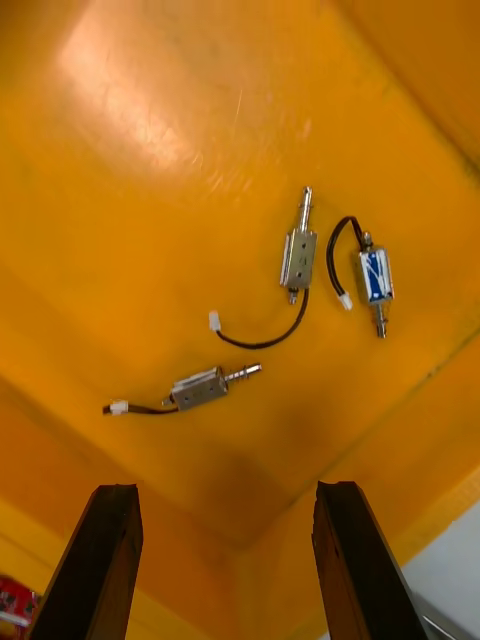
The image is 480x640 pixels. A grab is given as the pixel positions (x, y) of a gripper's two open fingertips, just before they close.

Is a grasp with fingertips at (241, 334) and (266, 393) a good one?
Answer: Yes

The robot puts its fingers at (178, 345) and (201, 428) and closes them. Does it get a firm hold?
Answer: Yes

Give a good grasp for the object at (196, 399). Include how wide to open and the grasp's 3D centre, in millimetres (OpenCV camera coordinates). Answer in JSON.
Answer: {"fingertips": [[206, 352], [227, 404]], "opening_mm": 36, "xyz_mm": [-8, 40, 232]}

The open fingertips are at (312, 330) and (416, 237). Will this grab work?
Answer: No

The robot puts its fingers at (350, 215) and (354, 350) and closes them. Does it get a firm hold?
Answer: No

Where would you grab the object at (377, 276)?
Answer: [[367, 219], [375, 343]]

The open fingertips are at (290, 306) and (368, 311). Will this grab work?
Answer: No

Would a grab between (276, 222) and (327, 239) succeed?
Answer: Yes

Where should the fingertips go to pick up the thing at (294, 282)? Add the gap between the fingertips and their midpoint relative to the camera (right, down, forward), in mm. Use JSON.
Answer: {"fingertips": [[240, 254], [350, 231]], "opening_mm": 62, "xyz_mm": [36, -37, 217]}

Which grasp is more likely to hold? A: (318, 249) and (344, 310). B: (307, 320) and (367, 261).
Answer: B

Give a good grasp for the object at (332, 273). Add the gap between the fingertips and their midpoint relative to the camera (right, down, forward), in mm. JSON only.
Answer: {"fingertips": [[303, 299], [360, 260]], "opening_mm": 39, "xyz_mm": [57, -17, 221]}

